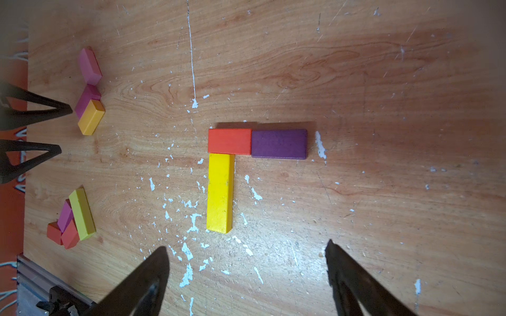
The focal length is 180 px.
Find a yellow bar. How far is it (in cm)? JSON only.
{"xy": [93, 112], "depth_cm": 33.0}
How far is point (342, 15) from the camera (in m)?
0.180
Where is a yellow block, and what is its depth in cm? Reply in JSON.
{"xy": [220, 189], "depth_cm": 21.8}
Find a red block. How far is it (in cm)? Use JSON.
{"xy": [229, 141], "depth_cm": 21.4}
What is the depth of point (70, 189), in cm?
38.5
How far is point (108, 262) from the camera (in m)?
0.327
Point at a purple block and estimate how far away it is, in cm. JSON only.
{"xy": [273, 144], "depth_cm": 19.2}
